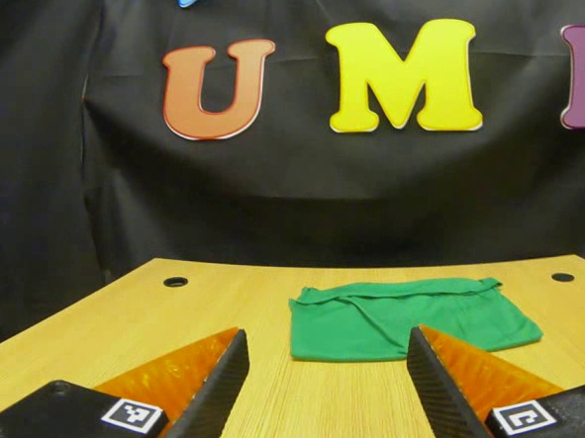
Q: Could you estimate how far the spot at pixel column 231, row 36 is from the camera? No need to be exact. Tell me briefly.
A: Close to 67 cm.
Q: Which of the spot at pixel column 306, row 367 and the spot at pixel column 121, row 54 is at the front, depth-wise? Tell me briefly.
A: Going with the spot at pixel column 306, row 367.
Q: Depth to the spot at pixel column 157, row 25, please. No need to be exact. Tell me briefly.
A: Looks like 68 cm.
